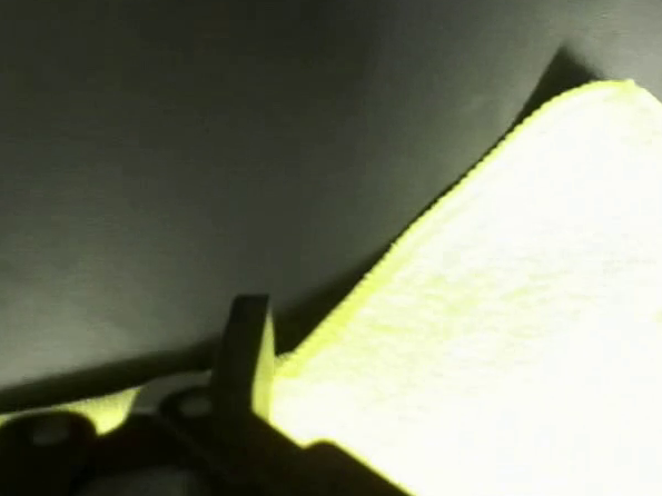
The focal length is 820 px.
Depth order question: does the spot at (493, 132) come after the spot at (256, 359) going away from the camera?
Yep
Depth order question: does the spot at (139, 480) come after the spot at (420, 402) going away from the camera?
Nope
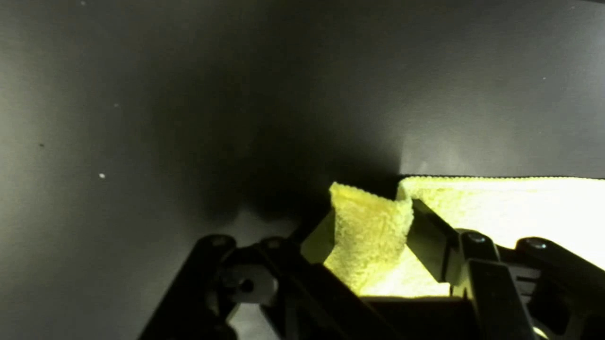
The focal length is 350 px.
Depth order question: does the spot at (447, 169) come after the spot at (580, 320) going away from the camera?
Yep
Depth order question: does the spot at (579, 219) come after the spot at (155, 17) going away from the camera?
Yep
